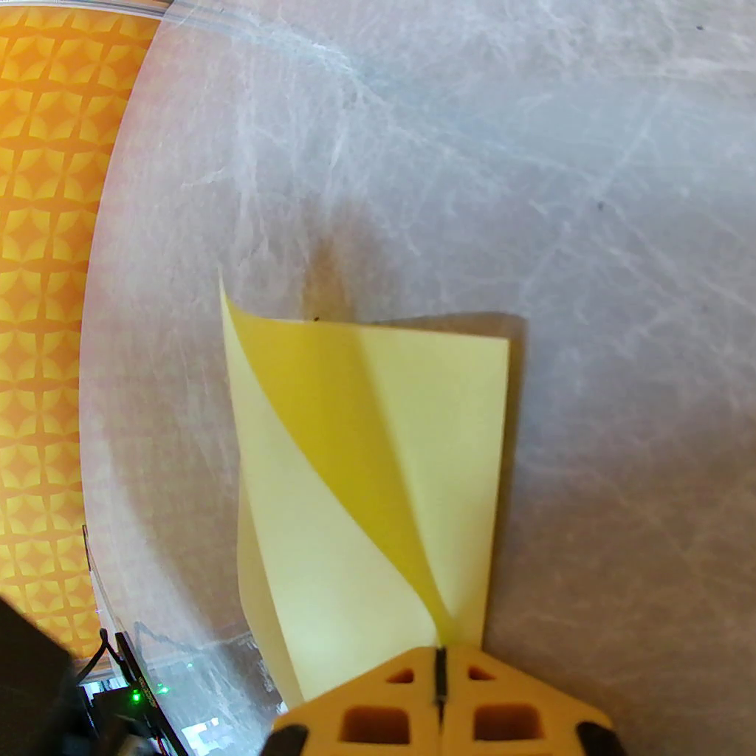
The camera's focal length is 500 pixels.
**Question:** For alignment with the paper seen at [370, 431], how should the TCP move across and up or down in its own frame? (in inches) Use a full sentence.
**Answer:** In the gripper's frame, pointing the fingers straight at the paper seen at [370, 431] calls for a shift of 0.6 inches left and 1.4 inches up.

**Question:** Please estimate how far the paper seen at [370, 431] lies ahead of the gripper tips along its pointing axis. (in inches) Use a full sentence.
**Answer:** The approach depth from the fingertips to the paper seen at [370, 431] is about 1.0 inches.

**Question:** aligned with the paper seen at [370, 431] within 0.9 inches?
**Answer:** No.

